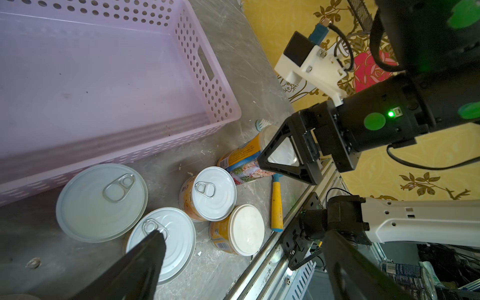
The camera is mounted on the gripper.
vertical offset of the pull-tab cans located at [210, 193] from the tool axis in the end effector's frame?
Down 8.5 cm

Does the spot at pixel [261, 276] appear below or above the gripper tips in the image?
Below

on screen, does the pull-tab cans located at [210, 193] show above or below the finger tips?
Above

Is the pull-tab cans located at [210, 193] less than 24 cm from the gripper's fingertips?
Yes

